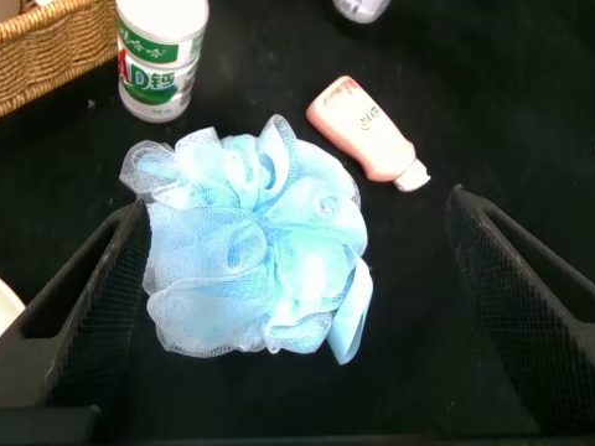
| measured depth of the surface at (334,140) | 13.2 inches |
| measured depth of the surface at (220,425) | 9.5 inches |
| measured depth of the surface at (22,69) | 9.3 inches |
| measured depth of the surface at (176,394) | 9.4 inches |
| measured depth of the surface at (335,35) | 15.4 inches |
